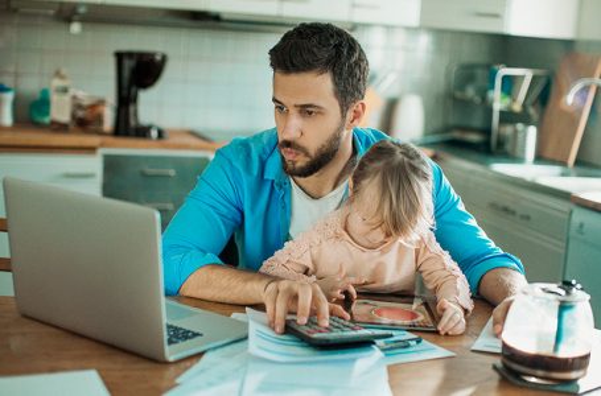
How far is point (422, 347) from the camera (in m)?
1.676
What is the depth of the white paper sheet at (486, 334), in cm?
177.1
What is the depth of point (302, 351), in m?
1.590
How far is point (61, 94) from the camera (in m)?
4.062
